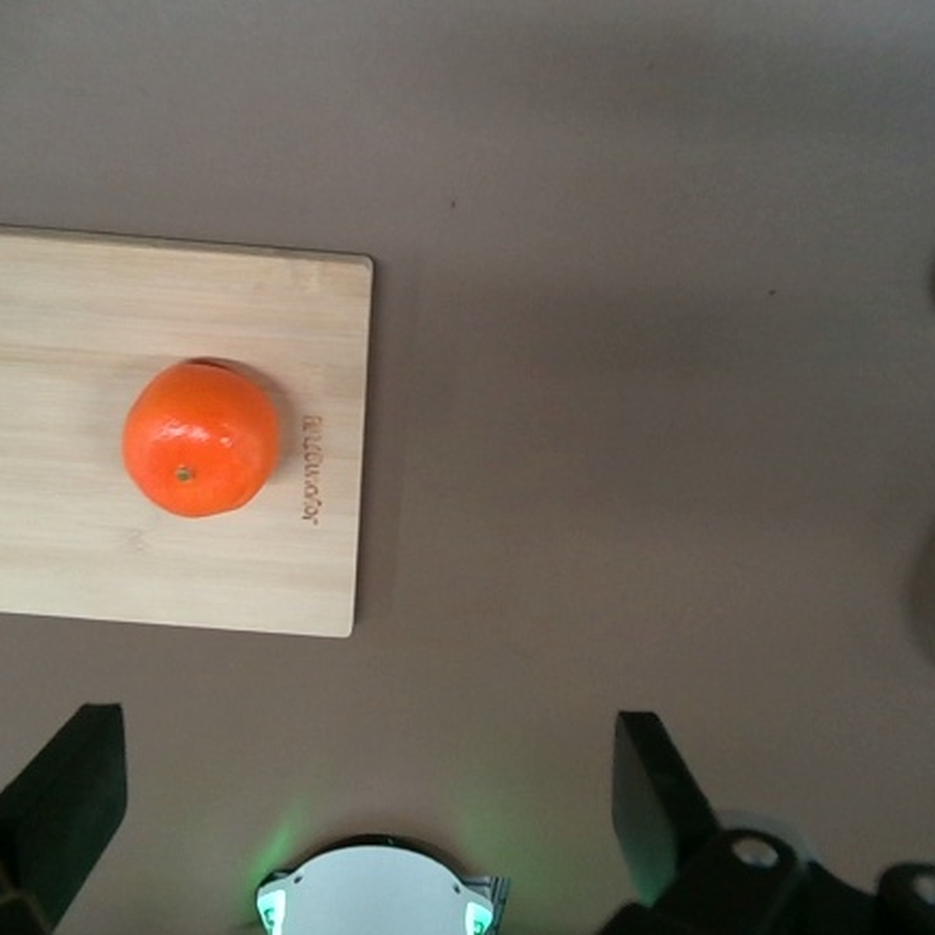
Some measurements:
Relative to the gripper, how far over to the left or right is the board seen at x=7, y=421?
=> Left 21.3 centimeters
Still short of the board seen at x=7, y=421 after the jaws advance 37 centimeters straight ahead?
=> Nope
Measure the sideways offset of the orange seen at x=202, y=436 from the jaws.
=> Left 9.2 centimeters
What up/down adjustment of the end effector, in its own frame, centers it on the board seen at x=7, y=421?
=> Up 4.9 centimeters
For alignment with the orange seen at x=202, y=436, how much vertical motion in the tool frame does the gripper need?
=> Up 4.5 centimeters
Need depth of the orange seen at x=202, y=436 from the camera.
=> 38.5 centimeters
